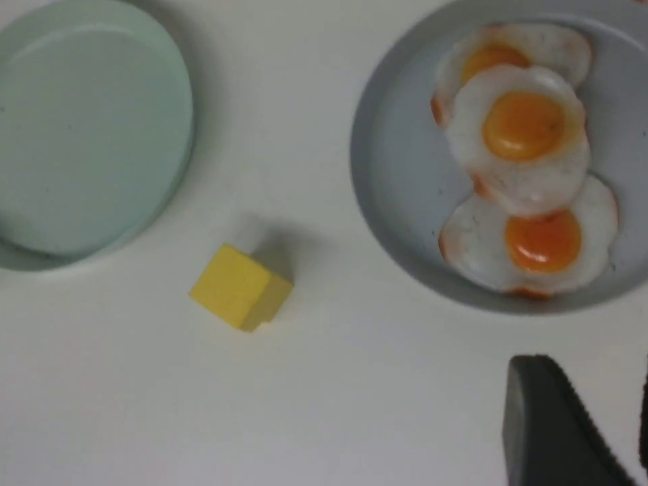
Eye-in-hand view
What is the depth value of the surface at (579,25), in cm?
33.1 centimeters
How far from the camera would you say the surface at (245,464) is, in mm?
330 millimeters
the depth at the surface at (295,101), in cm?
37.5 centimeters
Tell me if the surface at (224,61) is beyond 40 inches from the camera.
nope
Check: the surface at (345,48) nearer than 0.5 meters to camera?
yep
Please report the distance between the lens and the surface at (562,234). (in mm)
299 millimeters
